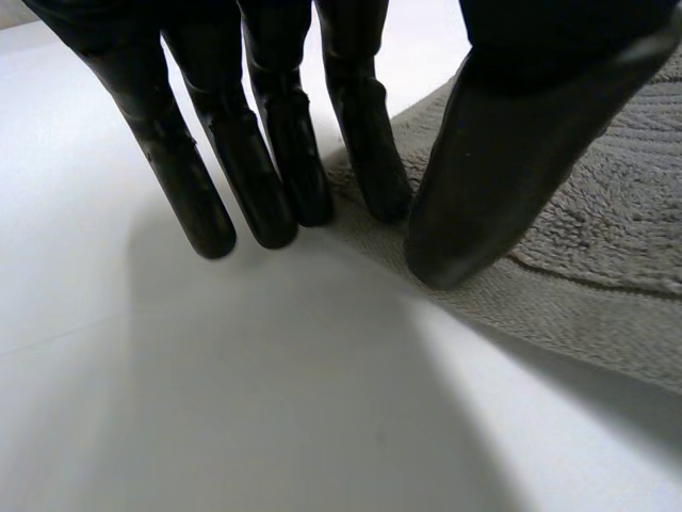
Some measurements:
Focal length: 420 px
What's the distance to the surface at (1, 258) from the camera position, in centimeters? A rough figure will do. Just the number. 16
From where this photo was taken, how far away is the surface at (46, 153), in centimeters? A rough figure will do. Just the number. 21
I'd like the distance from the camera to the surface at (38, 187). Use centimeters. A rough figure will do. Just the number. 19
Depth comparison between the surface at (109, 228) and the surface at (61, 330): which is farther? surface at (109, 228)
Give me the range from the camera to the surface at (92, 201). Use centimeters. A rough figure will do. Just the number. 18
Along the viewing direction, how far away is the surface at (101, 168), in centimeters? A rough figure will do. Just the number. 19
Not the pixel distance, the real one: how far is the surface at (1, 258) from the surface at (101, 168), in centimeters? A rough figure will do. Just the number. 6
